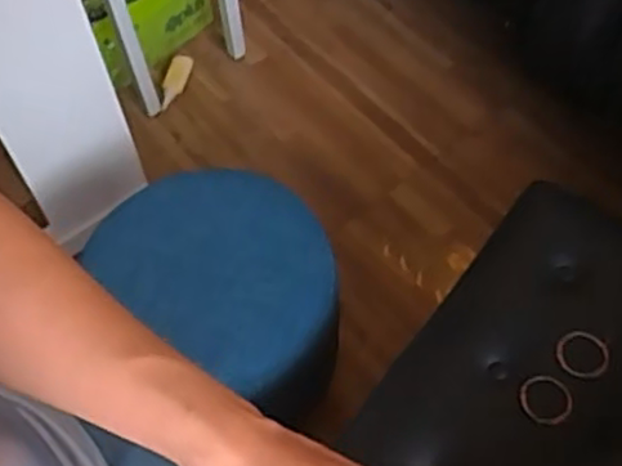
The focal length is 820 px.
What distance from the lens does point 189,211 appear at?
1.30 meters

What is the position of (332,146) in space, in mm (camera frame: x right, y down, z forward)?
(53, -209, 1982)

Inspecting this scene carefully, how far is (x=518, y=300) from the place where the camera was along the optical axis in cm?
105.0

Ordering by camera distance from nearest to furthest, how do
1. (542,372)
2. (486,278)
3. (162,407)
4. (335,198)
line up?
(162,407) → (542,372) → (486,278) → (335,198)

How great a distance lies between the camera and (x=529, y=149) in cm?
180.6

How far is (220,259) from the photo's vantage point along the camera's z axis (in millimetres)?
1254

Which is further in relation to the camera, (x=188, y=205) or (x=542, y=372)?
(x=188, y=205)

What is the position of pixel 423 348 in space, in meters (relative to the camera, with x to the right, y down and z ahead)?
(0.140, 0.144, 1.023)

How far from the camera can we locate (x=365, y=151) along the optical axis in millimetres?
1943

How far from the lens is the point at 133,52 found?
197.3 centimetres

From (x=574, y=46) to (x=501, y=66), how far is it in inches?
8.51

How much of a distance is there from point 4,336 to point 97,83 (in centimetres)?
117.9

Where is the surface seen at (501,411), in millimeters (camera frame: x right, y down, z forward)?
(223, 209, 959)

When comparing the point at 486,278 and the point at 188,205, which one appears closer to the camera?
the point at 486,278

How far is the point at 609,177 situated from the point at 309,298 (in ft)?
2.70

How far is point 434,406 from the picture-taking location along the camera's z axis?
97.2 cm

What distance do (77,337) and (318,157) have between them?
5.242 feet

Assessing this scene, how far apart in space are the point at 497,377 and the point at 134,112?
1393mm

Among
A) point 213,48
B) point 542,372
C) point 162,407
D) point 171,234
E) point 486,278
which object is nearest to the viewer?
point 162,407

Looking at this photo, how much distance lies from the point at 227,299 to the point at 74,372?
831 mm

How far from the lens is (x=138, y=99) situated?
207.1 cm

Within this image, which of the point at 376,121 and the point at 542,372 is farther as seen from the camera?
the point at 376,121

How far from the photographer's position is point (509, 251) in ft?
3.58
